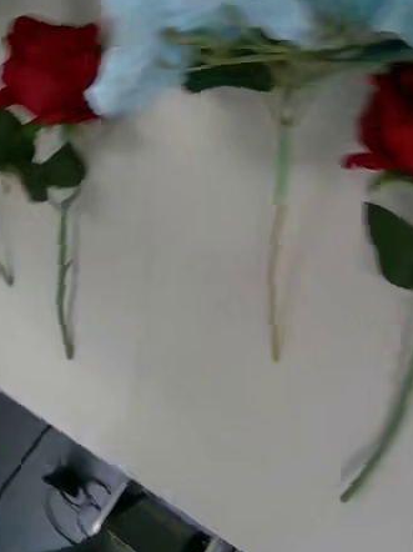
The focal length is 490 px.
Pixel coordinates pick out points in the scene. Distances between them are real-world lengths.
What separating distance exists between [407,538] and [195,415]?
0.178 m

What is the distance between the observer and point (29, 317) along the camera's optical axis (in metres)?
0.506

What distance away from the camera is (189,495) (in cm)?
47.2

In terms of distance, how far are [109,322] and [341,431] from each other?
0.696ft

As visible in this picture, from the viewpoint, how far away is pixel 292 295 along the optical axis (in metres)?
0.329

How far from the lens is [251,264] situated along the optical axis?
336 millimetres

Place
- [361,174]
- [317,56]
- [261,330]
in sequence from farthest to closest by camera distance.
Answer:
[261,330] → [361,174] → [317,56]

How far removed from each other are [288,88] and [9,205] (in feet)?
1.036

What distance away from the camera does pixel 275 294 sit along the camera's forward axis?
336 millimetres

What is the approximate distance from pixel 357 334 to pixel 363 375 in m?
0.030

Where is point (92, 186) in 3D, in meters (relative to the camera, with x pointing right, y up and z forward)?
(-0.091, 0.072, 0.387)

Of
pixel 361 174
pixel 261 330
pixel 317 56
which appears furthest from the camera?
pixel 261 330

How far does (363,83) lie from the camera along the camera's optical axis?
25.6 cm

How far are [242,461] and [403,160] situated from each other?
297mm

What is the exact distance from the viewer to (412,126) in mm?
185

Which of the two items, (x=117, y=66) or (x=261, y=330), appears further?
(x=261, y=330)

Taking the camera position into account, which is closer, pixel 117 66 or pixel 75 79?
pixel 117 66

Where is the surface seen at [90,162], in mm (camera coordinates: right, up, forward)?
(-91, 89, 379)

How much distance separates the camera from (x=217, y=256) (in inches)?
13.72

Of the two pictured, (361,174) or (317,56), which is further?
(361,174)

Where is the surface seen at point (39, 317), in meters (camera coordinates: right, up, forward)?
(-0.170, -0.042, 0.496)

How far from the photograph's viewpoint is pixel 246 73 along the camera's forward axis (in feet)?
0.773

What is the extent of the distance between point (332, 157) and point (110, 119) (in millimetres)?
168
